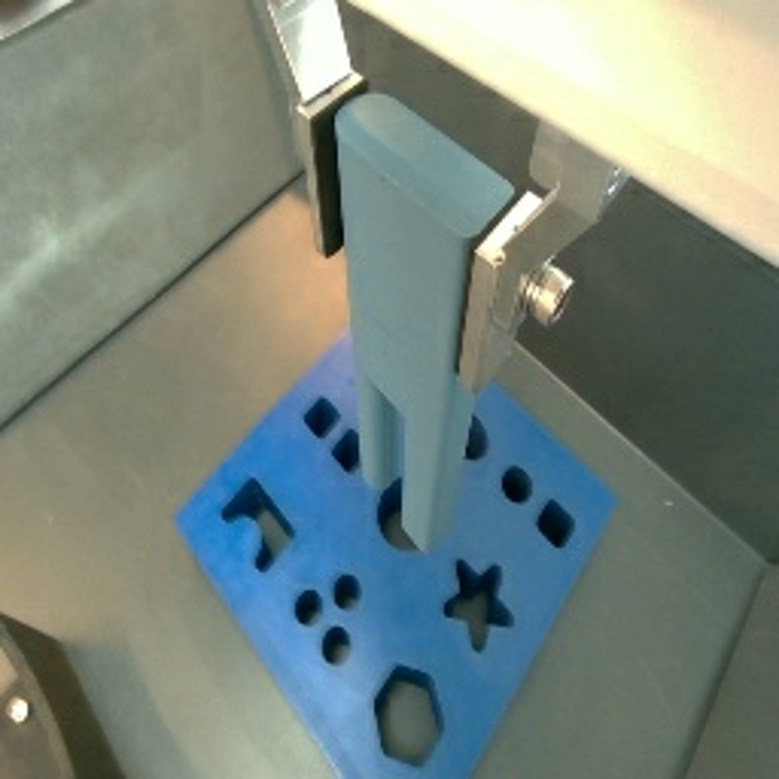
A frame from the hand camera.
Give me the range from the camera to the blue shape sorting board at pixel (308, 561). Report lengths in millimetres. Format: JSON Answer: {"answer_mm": 332}
